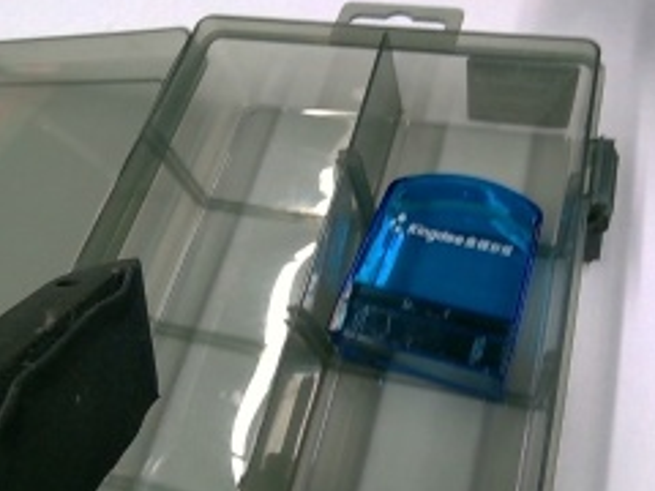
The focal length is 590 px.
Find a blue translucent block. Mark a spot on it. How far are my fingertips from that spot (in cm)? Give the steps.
Where the fingertips would meet: pixel (451, 289), depth ≈ 11.2 cm
Blue translucent block: pixel (429, 312), depth ≈ 16.0 cm
Ahead = object depth − fingertip depth = 16.0 − 11.2 = 4.8 cm
Right of the fingertips ≈ -0.1 cm
Down from the fingertips ≈ 0.7 cm
Total distance = √(ahead² + right² + down²) = √(4.8² + (-0.1)² + 0.7²) = 4.9 cm
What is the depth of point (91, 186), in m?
0.225
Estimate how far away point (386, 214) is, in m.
0.176
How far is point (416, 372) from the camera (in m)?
0.170
